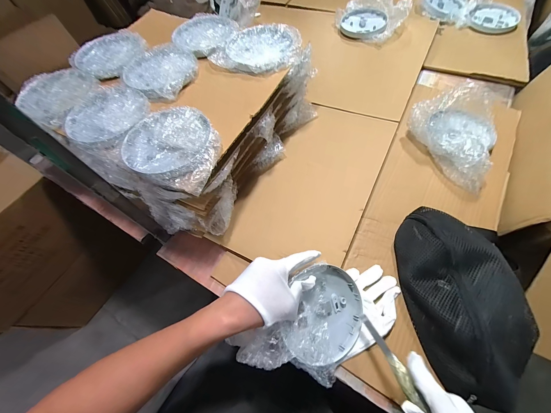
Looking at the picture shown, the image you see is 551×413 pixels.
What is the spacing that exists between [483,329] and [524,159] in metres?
0.387

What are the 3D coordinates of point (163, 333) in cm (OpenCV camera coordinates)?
(-14.0, 15.9, 29.4)

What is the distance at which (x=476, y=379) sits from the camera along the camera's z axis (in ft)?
0.969

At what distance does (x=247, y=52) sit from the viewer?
0.468 metres

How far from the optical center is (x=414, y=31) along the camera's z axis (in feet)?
2.174

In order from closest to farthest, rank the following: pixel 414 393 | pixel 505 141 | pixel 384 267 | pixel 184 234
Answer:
pixel 414 393
pixel 384 267
pixel 184 234
pixel 505 141

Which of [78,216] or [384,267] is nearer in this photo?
[384,267]

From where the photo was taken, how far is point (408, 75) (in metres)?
0.594

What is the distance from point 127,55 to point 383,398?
2.446ft

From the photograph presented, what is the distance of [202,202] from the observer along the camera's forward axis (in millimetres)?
364

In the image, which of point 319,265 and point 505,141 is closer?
point 319,265

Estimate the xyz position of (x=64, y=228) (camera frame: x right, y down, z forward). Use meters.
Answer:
(-0.693, 0.074, 0.774)

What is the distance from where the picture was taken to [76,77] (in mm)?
442

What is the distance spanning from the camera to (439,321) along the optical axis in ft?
1.093

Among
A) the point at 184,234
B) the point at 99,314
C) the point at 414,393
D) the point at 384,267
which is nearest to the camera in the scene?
the point at 414,393

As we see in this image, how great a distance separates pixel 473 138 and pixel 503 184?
121mm

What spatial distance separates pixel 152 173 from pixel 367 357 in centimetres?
40.8

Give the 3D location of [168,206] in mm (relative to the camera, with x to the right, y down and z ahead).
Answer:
(-180, 0, 395)

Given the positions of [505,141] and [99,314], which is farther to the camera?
[99,314]

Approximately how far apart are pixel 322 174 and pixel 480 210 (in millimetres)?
309

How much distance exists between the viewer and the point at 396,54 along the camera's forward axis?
63.4 cm

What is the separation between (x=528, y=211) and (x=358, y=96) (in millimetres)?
410

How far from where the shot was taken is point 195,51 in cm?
47.3
